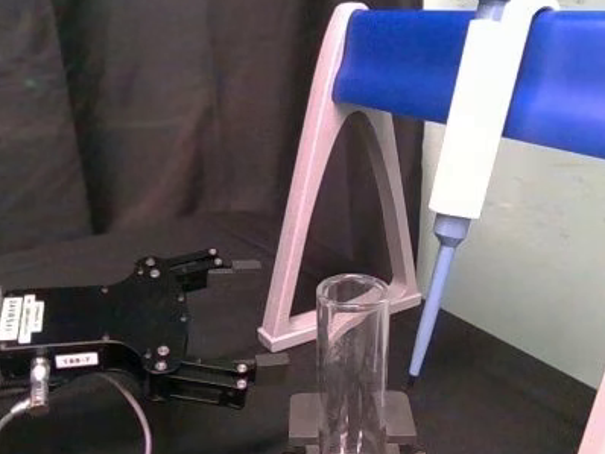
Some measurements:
Question: Depth of the spot at (73, 246) from the viewer, in millimetres? Tell me briefly.
Answer: Maybe 719 millimetres.

Question: What's the distance to the spot at (361, 310) from the camera position, in millimetres? Answer in a sentence.
Answer: That's 137 millimetres.

Question: Pick the farther one: the spot at (12, 182) or the spot at (207, 219). Answer in a sentence.
Answer: The spot at (207, 219) is the farther one.

